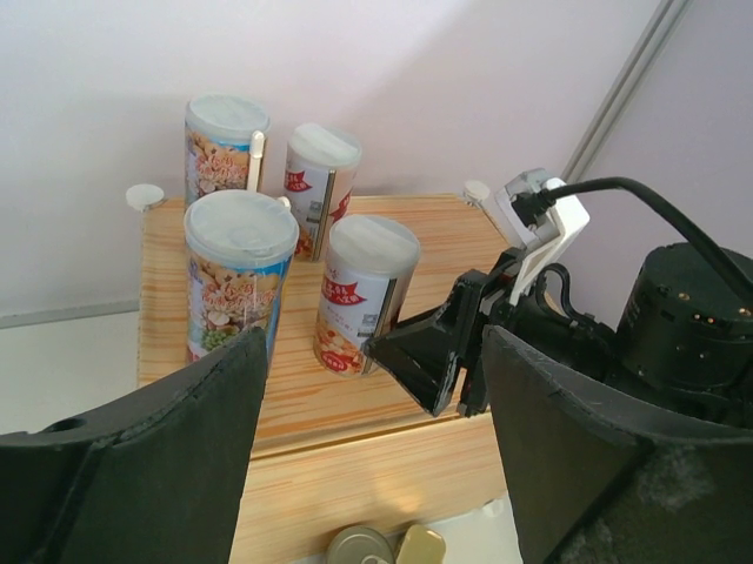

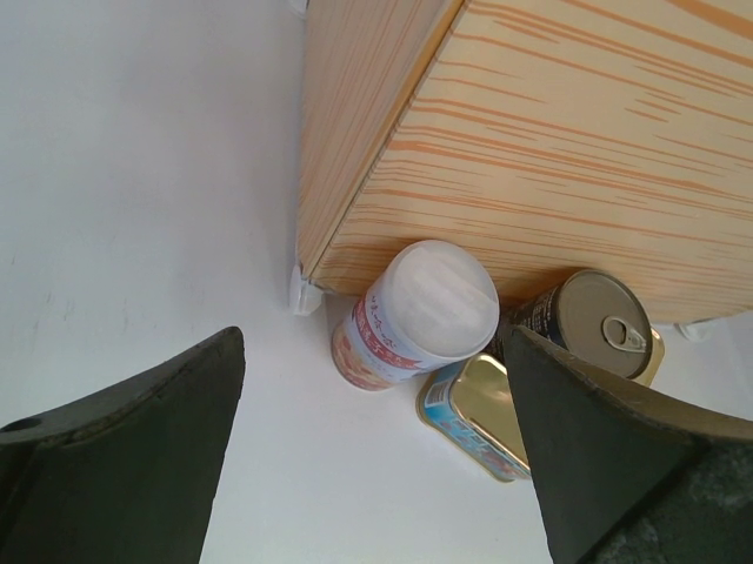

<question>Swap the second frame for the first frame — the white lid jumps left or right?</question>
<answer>left</answer>
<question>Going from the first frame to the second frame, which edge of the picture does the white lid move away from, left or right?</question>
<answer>left</answer>
